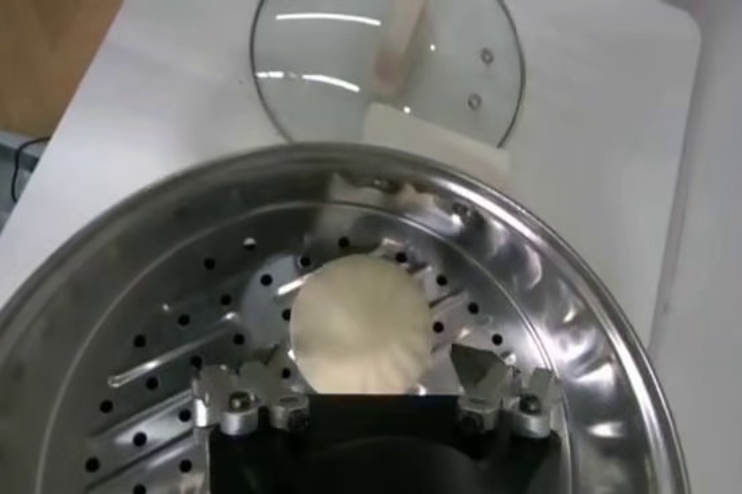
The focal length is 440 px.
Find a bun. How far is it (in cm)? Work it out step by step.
Position in the image: (360, 325)
Edges: (289, 324), (433, 324)
Span in the image = 433 − 289 = 144 px
Physical span ≈ 7.3 cm
Distance = focal length × physical span ÷ span in the image = 440 × 7.3 ÷ 144 = 22.3 cm
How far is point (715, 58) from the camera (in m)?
0.49
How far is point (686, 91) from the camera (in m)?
0.49
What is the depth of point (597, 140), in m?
0.47
